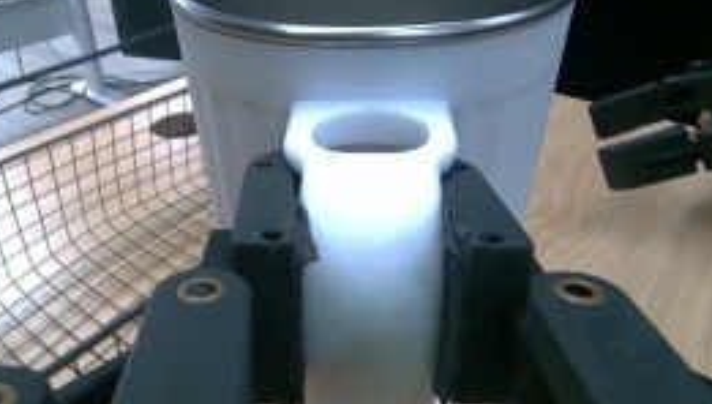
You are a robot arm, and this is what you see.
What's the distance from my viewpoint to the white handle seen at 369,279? 8.5 cm
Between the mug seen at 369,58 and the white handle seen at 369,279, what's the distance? 4.0 cm
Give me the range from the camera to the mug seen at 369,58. 10.3 cm
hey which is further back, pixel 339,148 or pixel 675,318 pixel 675,318
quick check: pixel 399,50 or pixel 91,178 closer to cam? pixel 399,50
